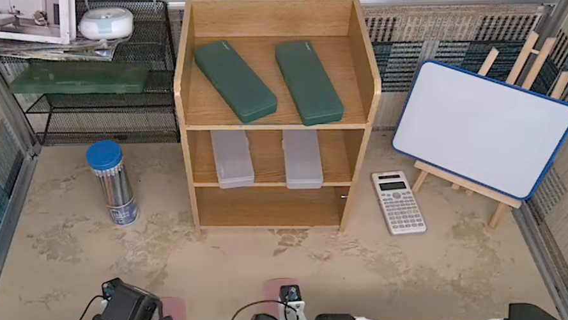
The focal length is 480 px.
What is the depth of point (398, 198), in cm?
109.1
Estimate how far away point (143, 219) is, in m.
1.076
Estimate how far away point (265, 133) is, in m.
0.984
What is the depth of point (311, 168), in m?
0.921
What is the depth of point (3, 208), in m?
1.154
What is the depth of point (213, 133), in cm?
97.3
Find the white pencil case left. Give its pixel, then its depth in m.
(233, 160), 0.933 m
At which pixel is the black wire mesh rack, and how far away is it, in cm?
(57, 119), 120.8 cm
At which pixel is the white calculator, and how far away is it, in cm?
(399, 205), 107.6 cm
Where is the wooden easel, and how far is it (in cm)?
(424, 169), 106.5 cm
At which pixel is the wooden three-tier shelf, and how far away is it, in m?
(283, 94), 0.858 m
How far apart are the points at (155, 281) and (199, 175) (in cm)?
24.5
